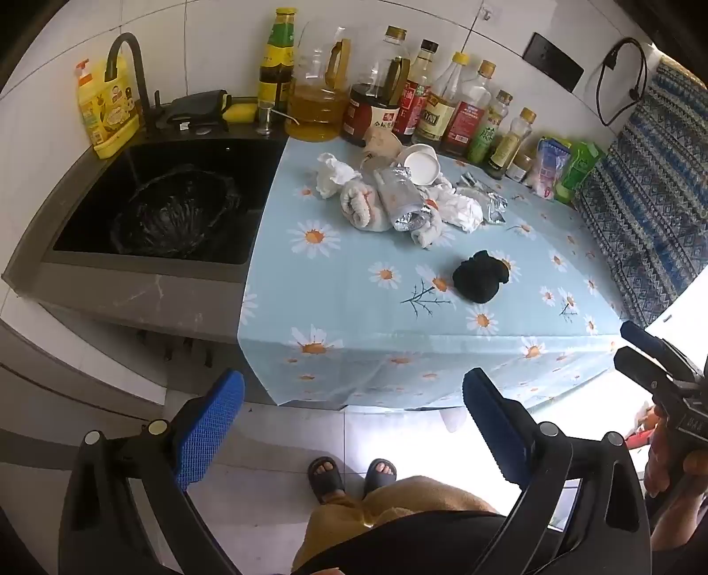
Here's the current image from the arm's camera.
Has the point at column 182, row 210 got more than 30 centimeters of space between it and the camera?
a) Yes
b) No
a)
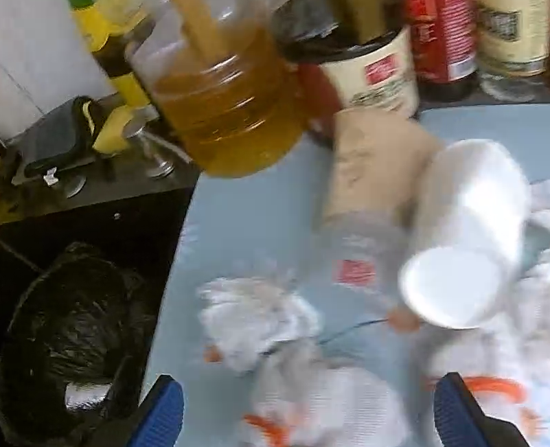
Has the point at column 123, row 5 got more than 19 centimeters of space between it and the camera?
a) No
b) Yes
b)
